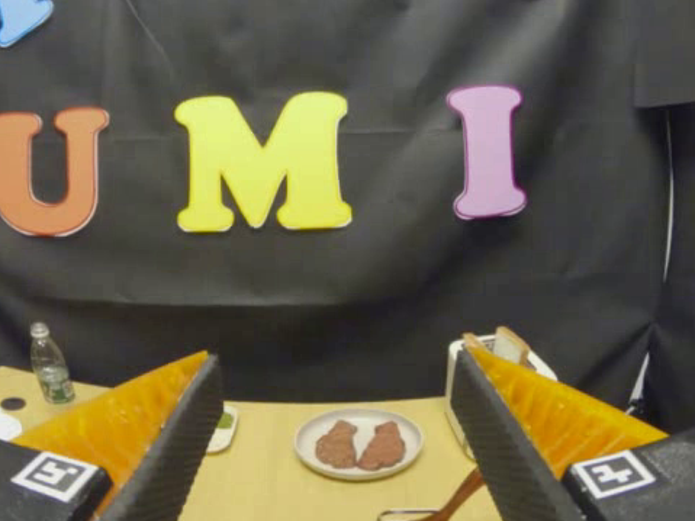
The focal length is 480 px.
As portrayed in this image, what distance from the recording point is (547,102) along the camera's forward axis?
89.3cm

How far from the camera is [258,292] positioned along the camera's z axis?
935 mm

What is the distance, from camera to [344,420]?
0.770 m

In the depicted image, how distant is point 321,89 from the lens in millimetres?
886

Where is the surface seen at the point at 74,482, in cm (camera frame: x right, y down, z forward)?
(-4.8, 5.0, 6.6)

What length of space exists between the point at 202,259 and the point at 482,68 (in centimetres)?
74.4

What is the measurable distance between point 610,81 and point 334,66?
649 mm

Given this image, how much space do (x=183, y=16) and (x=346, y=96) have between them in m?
0.404

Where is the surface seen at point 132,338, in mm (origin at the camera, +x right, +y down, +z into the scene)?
(-454, 209, 923)

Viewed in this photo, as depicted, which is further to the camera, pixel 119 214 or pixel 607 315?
pixel 607 315

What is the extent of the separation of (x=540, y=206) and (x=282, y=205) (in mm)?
547

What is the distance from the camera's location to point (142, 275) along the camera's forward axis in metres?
0.905

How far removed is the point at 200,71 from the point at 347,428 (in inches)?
32.39

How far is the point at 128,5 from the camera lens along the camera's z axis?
30.82 inches

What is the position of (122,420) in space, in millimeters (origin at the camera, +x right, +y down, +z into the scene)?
(-55, 48, 102)

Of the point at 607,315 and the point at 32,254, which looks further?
the point at 607,315

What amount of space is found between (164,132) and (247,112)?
0.585 feet

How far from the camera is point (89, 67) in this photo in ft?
2.621

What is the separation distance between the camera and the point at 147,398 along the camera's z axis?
0.116m

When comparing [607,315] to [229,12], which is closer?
[229,12]

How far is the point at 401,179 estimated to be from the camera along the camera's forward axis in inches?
36.18
